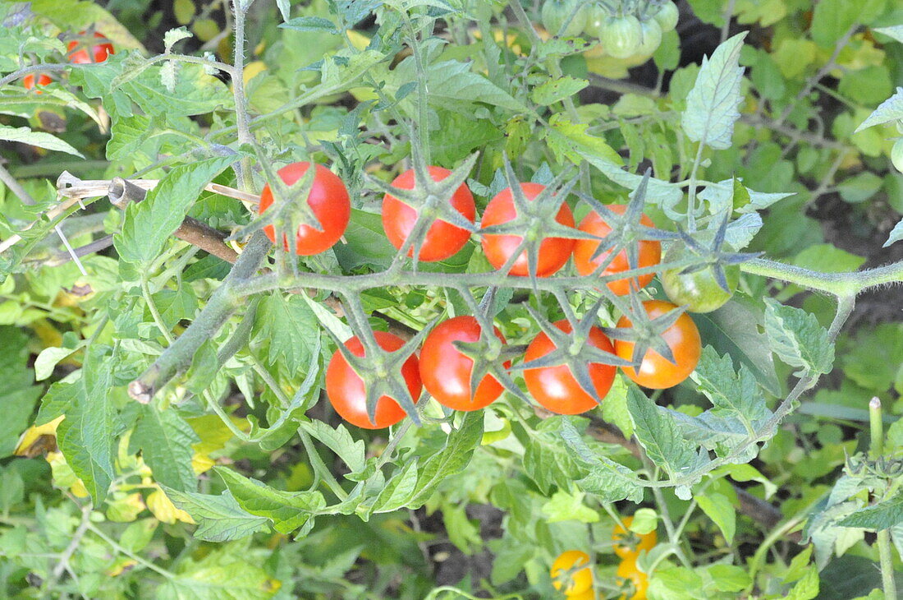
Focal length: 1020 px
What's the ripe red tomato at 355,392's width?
about 3.0cm
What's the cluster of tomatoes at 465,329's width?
about 7.0cm
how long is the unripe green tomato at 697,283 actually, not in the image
about 2.2cm
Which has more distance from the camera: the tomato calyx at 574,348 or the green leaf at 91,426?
the green leaf
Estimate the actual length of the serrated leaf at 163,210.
about 4.4cm
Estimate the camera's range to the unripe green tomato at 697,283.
about 30.7cm
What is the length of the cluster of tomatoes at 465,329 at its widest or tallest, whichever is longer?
about 13.5cm
